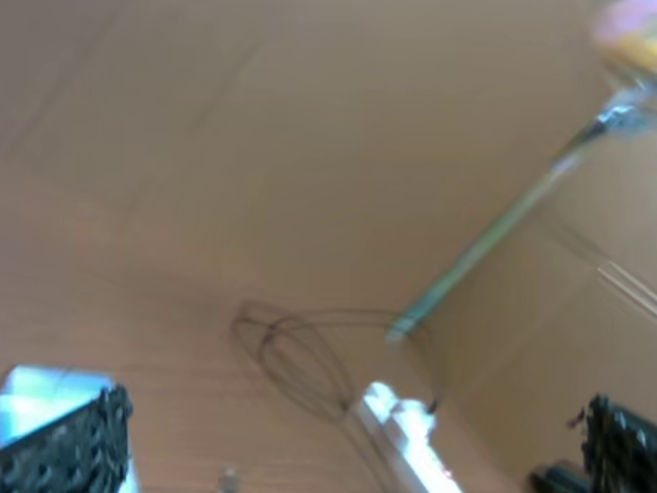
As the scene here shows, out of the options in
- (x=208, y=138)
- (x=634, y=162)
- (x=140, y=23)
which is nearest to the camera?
(x=140, y=23)

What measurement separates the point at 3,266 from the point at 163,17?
31.0 cm

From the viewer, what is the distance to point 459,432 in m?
0.878

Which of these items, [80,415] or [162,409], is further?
[162,409]

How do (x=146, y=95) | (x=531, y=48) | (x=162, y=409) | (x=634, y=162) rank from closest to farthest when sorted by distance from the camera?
(x=162, y=409), (x=146, y=95), (x=531, y=48), (x=634, y=162)

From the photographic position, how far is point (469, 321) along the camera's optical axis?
1.109 m

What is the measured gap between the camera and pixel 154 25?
0.541 metres

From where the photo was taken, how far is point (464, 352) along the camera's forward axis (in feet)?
3.573

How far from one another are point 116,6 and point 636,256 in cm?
98.1

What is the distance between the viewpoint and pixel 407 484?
592 millimetres

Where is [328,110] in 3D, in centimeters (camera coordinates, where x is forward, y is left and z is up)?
(71.0, -0.1, 19.9)

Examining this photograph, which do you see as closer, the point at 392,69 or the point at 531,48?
the point at 392,69

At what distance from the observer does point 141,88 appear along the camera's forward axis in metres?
0.575

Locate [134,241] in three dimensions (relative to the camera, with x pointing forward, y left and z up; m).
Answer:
(0.592, 0.231, 0.006)

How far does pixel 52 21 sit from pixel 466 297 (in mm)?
945

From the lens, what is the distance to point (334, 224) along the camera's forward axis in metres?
0.860

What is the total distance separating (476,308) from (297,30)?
0.754 metres

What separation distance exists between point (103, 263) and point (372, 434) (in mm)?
390

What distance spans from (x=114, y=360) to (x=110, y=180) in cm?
29.4

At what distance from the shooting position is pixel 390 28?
0.678 metres

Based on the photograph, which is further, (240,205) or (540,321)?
(540,321)

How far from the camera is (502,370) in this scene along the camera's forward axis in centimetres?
102.1

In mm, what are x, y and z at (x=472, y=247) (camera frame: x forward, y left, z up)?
(1123, -342, -2)
